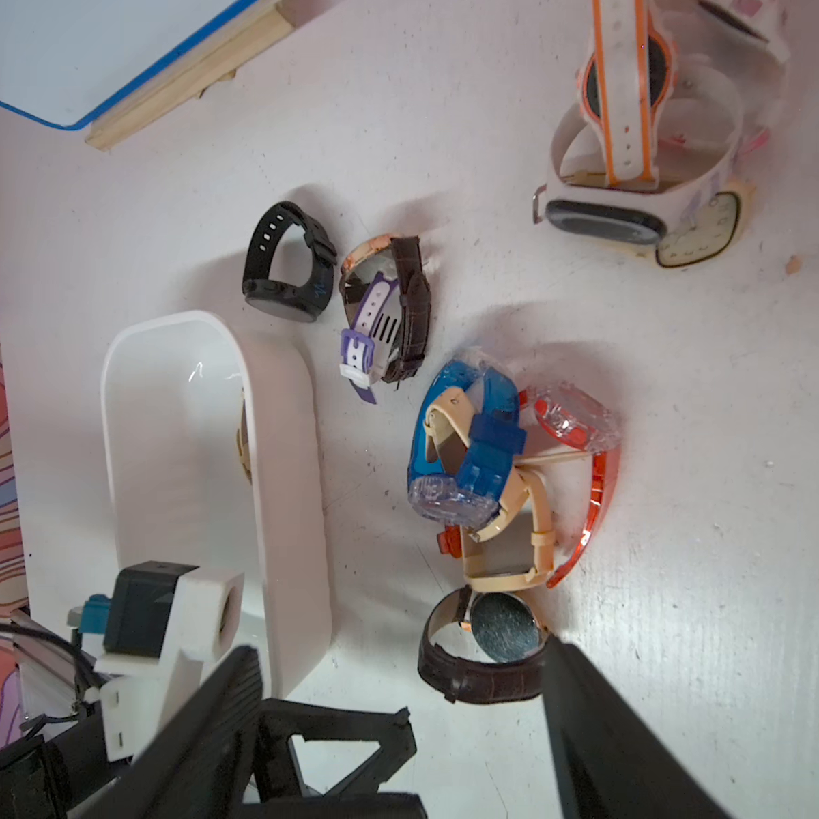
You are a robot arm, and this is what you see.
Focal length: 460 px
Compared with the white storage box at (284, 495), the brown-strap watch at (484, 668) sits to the right in the photo.
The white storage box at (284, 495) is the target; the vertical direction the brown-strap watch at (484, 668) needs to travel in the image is up.
